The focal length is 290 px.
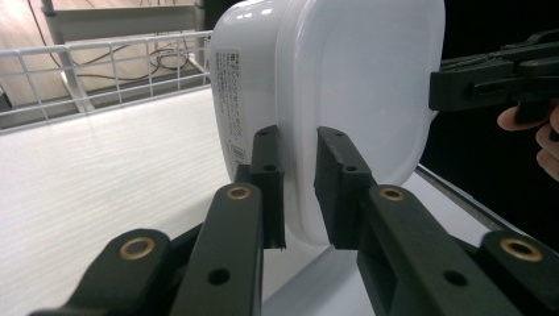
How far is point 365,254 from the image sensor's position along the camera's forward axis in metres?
0.08

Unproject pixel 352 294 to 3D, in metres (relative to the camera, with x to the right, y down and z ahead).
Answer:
(0.094, 0.175, 0.367)

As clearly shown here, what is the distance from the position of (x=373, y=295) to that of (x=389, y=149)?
5.00 inches

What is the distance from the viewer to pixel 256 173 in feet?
0.27

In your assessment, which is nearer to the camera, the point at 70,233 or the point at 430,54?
the point at 430,54

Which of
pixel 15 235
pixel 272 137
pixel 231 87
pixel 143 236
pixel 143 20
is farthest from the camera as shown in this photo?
pixel 143 20

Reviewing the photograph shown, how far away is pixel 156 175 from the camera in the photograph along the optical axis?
431 mm

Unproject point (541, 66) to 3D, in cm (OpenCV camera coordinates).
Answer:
(13.6, -4.8, 14.7)

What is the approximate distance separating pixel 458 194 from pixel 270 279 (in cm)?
41.8

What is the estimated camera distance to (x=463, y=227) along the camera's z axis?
0.49m

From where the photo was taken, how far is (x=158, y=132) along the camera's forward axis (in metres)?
0.50

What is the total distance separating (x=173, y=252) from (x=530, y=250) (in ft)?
0.26

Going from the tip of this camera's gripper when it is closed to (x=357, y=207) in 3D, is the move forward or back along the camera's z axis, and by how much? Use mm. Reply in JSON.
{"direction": "back", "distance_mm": 26}

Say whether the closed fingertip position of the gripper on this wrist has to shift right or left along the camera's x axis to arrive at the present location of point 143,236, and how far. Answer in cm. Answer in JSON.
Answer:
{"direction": "left", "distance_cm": 4.0}

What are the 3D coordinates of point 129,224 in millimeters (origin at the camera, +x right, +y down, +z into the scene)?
(-191, 85, 363)

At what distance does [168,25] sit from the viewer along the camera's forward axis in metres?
1.56

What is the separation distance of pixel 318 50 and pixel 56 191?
0.42 meters

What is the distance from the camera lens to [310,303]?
0.35 meters

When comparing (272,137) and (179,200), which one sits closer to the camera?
(272,137)

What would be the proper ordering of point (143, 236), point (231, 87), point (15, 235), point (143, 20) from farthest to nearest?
point (143, 20) → point (15, 235) → point (231, 87) → point (143, 236)

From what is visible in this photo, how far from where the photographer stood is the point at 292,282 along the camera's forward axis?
1.180 ft

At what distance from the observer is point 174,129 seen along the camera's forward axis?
51.6cm

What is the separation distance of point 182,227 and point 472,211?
504 mm

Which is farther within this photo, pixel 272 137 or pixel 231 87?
pixel 231 87

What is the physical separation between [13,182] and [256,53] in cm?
42.3

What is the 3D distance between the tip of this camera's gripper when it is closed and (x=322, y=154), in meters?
0.008

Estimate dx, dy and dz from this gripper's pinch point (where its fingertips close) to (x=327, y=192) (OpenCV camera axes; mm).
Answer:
(6, 10, -15)
